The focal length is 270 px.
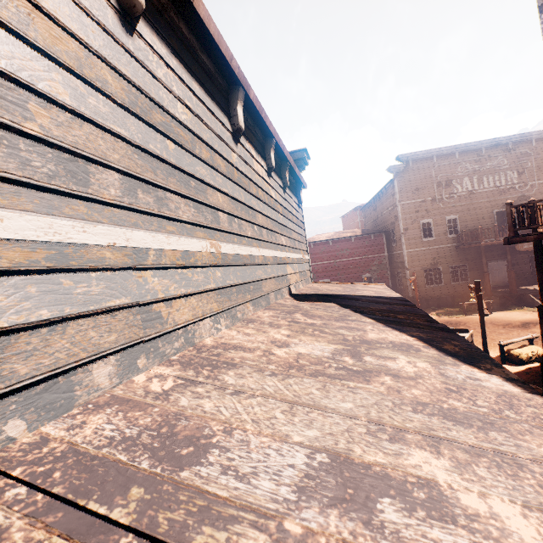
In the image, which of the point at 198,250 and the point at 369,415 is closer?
the point at 369,415

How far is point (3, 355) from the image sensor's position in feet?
3.14

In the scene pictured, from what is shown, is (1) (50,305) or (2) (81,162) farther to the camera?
(2) (81,162)

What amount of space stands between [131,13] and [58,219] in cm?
162

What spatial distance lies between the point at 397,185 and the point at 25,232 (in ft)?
83.3

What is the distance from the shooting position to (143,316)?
1.61 meters

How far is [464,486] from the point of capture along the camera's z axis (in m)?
0.92

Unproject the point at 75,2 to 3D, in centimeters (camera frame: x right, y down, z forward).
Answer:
(-104, -142, 144)

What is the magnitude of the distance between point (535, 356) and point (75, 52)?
14862 mm

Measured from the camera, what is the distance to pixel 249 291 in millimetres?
3277

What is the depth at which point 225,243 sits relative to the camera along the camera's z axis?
9.11 ft

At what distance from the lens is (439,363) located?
2.13 metres

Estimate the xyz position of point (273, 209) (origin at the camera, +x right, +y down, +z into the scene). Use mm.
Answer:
(39, -1119, 4938)

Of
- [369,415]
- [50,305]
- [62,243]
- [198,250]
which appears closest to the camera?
[50,305]

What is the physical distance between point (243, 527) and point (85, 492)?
466 mm

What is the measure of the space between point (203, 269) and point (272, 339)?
851mm

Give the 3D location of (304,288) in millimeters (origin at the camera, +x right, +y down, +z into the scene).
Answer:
(759, 404, 6305)

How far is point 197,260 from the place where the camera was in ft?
7.32

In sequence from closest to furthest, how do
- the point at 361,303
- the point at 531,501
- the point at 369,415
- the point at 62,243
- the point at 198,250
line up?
the point at 531,501, the point at 62,243, the point at 369,415, the point at 198,250, the point at 361,303

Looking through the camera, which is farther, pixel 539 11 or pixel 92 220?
pixel 539 11

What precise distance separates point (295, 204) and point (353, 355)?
575 centimetres

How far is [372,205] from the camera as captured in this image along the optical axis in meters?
30.0

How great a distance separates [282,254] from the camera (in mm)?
5027
